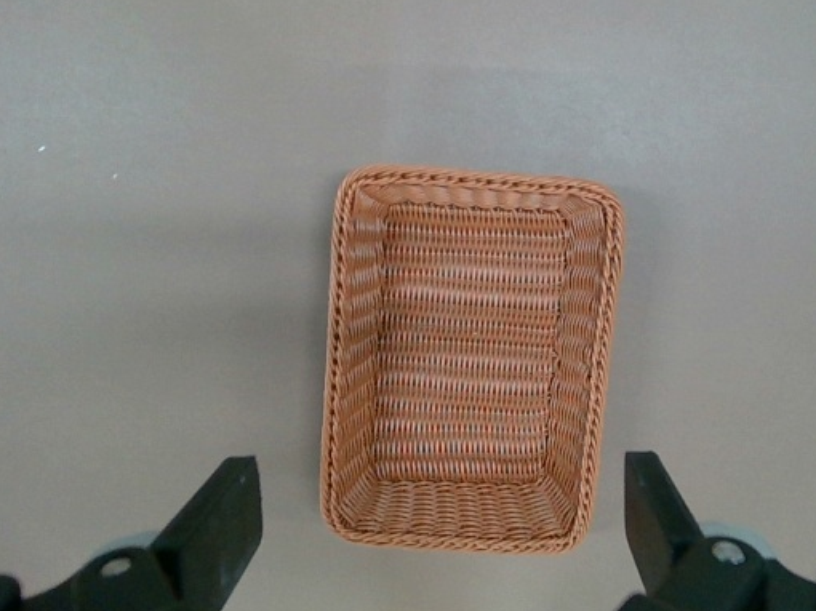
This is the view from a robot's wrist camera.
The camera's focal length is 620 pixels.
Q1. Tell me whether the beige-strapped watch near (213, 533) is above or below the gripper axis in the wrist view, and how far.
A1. no beige-strapped watch in view

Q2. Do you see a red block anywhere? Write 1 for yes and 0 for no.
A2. 0

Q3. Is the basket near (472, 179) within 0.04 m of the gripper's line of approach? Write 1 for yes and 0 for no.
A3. 0

